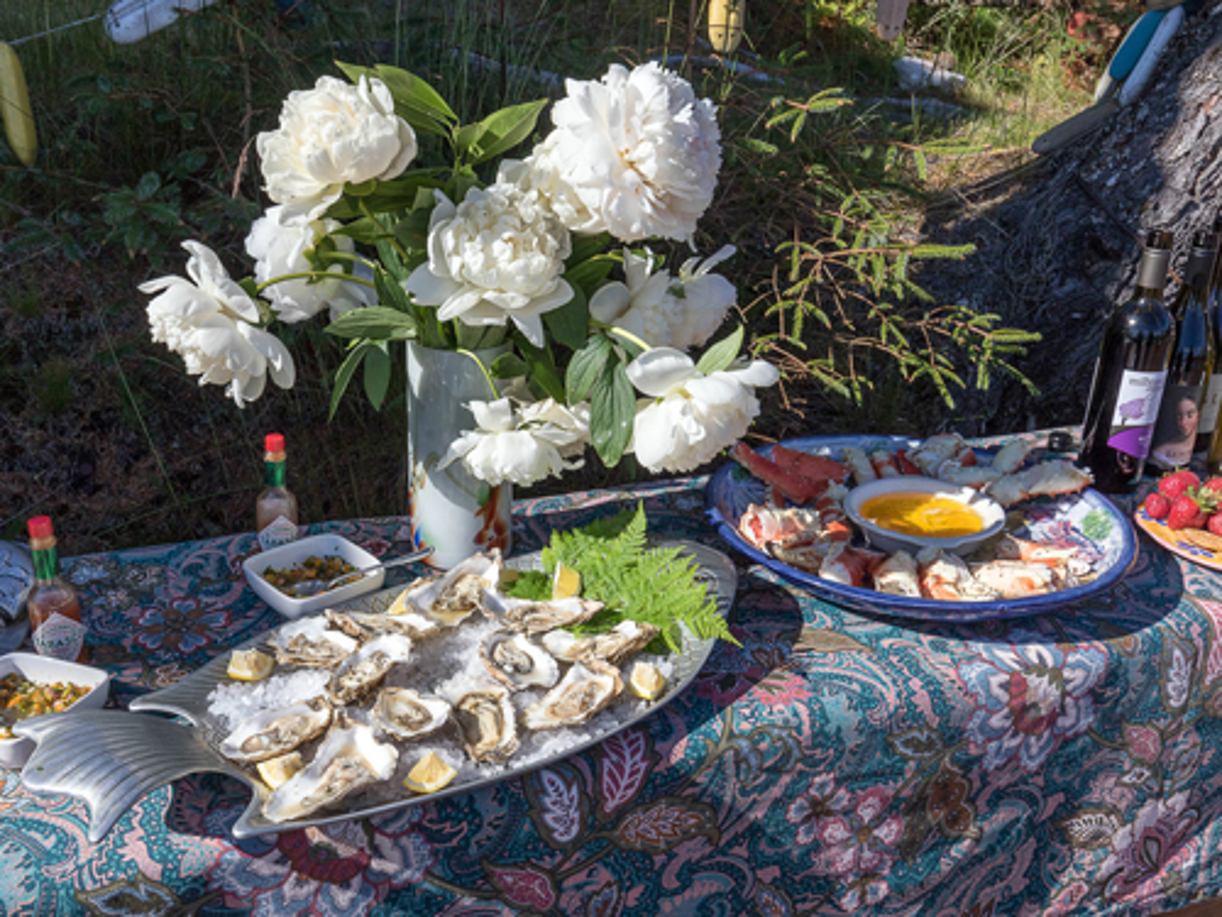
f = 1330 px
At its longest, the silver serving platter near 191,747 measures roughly 21.0in.
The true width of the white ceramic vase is 3.9in.
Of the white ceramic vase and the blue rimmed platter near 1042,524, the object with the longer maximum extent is the blue rimmed platter.
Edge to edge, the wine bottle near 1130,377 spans 3.1in.
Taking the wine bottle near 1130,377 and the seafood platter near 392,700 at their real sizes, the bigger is the seafood platter.
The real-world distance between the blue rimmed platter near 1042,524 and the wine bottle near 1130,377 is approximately 7.6in.
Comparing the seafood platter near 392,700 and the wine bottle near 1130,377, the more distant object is the wine bottle.
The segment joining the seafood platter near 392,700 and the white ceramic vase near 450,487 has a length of 11.0in.
